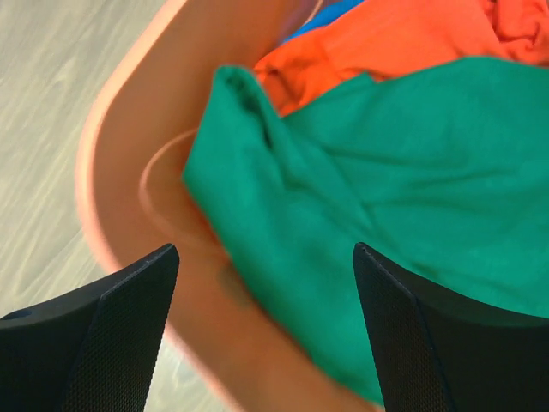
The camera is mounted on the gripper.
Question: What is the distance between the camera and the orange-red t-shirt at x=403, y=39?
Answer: About 200 millimetres

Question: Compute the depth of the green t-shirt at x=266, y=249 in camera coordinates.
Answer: About 211 millimetres

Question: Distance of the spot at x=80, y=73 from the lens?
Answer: About 360 millimetres

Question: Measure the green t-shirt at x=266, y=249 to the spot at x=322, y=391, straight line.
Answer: About 105 millimetres

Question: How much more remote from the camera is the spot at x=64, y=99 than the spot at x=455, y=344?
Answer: About 301 millimetres

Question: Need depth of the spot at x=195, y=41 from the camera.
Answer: About 176 millimetres

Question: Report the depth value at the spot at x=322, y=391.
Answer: About 224 millimetres

